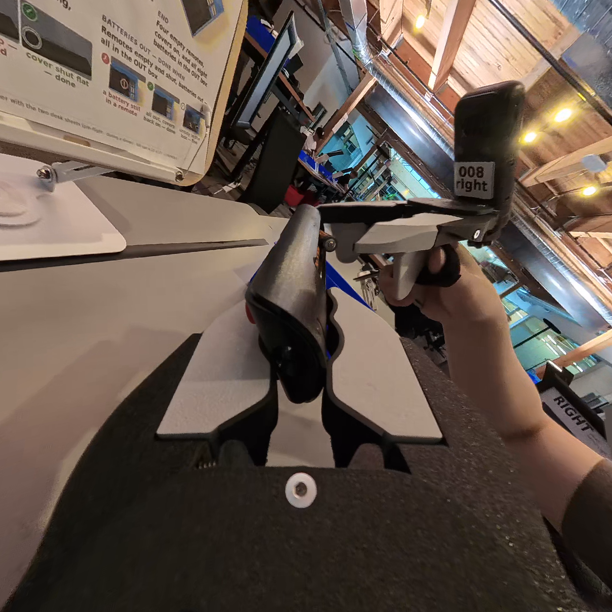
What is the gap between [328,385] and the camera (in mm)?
76

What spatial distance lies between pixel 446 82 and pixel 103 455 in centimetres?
690.9

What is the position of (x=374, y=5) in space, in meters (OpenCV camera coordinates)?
(1.172, -5.138, 4.537)

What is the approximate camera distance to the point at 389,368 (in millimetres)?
82

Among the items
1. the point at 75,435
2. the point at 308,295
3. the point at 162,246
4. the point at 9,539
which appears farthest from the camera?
the point at 162,246

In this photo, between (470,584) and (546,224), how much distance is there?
21.879 feet

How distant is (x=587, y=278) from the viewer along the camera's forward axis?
4883 millimetres

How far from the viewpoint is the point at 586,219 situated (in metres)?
4.666

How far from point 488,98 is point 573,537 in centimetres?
44.1

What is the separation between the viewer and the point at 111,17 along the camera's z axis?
0.651ft

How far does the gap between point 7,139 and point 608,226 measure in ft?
20.390

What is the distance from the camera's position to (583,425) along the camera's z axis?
658mm

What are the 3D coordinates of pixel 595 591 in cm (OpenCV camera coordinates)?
(33.1, 32.8, 30.3)

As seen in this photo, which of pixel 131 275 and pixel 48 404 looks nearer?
pixel 48 404

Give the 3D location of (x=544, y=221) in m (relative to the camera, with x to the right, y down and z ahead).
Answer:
(4.373, -1.542, 4.881)

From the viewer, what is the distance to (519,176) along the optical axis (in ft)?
16.385

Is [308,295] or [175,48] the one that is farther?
[175,48]

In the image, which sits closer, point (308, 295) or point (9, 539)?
point (308, 295)

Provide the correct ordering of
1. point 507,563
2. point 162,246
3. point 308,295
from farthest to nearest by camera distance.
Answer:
point 162,246 → point 308,295 → point 507,563

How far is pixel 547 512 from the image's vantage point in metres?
0.306

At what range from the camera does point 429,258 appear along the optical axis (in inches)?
7.93

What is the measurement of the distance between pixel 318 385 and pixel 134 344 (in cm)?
27.6

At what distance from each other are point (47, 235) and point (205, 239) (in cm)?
26.5
